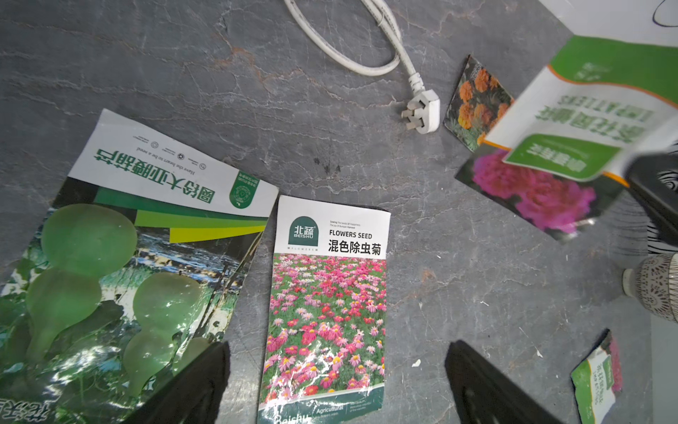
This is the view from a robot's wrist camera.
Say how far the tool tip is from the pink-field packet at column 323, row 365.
0.123 metres
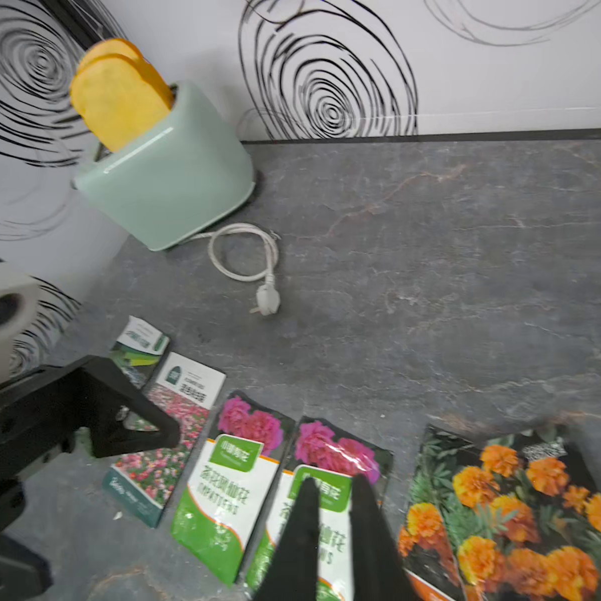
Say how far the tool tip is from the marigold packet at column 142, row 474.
0.420 metres
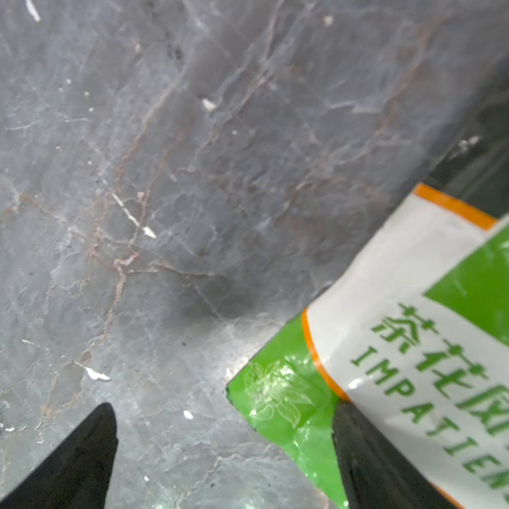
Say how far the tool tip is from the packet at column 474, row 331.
0.073 metres
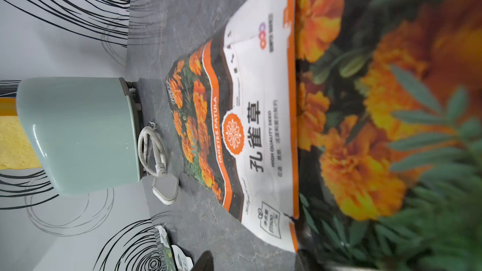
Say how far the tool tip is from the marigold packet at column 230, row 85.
0.086 metres
